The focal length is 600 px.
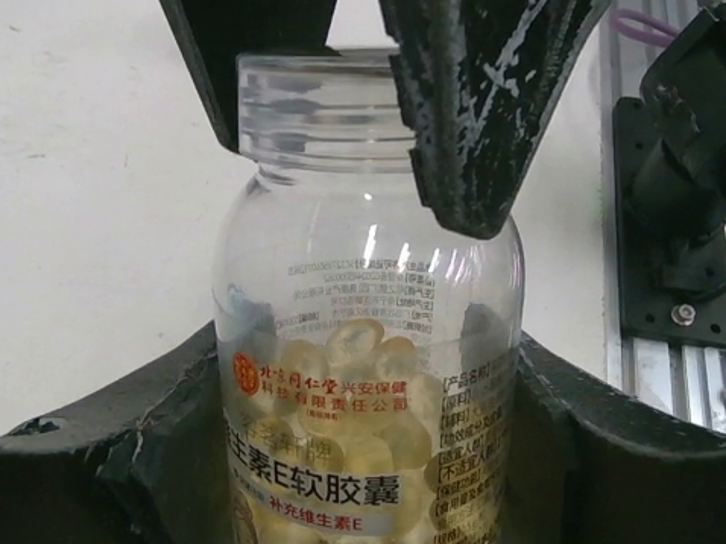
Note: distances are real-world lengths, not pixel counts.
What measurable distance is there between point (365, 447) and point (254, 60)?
5.5 cm

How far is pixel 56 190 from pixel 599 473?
44.4 centimetres

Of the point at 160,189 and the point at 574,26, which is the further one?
the point at 160,189

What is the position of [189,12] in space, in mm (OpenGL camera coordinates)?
(-27, 41, -92)

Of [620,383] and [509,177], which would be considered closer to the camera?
[509,177]

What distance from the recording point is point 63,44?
0.50m

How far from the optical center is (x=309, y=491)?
0.09 meters

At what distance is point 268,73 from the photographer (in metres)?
0.08

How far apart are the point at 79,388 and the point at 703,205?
38.8 centimetres

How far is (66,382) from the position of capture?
1.183ft

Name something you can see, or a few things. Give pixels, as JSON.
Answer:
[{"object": "clear bottle", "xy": [368, 330]}]

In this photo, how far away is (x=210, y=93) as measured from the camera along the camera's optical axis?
102 mm

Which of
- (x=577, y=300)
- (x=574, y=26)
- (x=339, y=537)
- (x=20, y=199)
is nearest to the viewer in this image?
(x=574, y=26)

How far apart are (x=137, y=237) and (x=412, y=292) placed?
0.36m

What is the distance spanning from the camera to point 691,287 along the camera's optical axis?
37.2cm

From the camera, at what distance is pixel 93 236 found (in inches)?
16.04

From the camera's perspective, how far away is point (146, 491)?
7.5cm

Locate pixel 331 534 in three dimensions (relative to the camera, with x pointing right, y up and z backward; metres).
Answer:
(-0.004, -0.037, -0.086)
